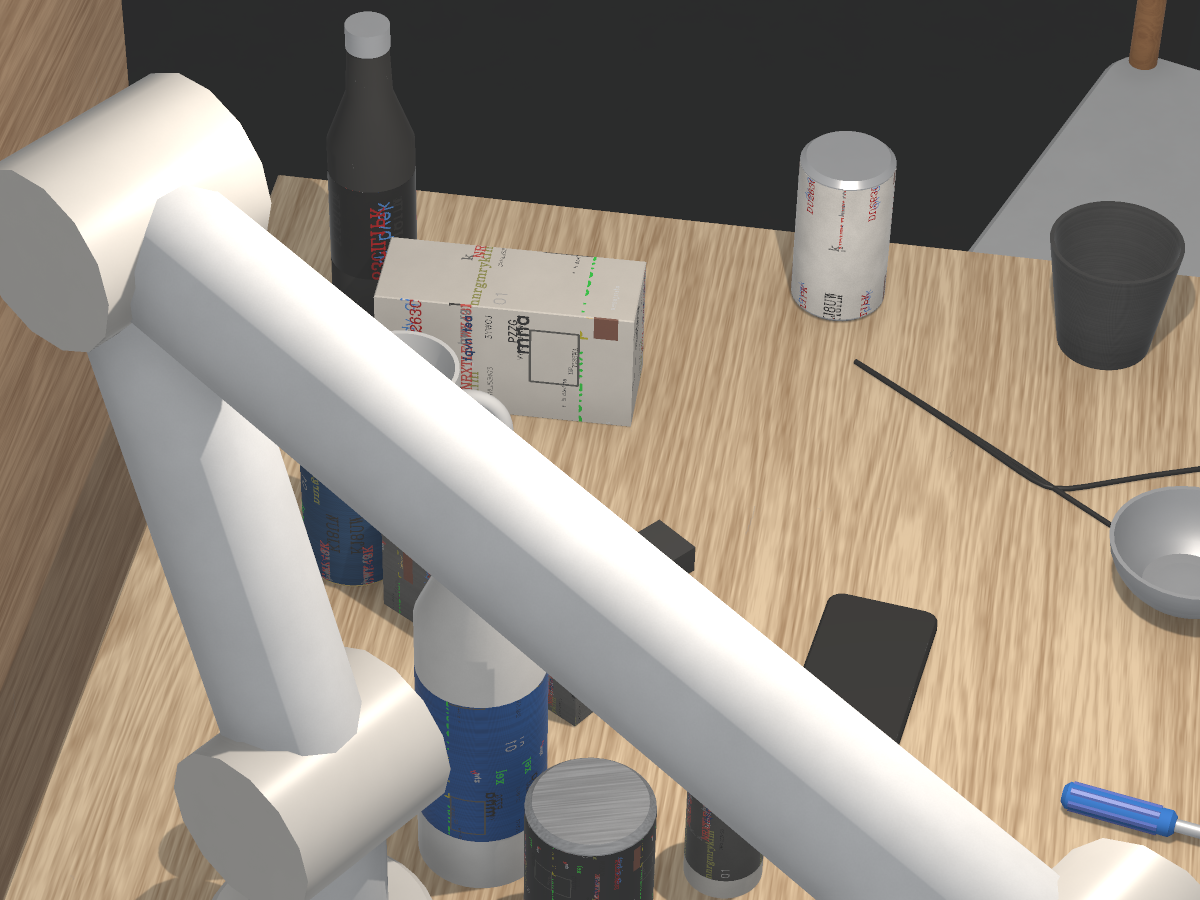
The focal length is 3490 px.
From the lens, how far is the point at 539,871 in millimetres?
1948

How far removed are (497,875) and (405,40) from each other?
2335mm

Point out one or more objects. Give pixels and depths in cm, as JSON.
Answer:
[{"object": "cup", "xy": [1111, 280], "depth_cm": 234.2}]

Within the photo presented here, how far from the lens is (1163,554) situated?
2.261 meters

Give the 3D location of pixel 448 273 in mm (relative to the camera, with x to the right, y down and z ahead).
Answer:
(-101, -118, 2327)

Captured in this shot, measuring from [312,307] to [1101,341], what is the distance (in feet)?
2.852

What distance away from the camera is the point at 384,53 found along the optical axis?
7.559ft

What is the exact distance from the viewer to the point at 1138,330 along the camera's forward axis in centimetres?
238.1

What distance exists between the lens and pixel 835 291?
2420mm

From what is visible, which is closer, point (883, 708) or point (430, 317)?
point (883, 708)

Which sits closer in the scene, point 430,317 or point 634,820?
point 634,820

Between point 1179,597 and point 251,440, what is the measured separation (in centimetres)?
68.2

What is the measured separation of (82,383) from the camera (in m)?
2.510

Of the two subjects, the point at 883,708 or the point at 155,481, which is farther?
the point at 883,708

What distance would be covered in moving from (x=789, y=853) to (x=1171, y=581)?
76.3 centimetres

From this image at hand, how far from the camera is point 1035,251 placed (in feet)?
10.506

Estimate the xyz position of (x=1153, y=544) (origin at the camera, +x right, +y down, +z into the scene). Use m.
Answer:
(0.359, 0.061, 2.260)

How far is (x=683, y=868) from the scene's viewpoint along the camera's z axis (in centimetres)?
205.4
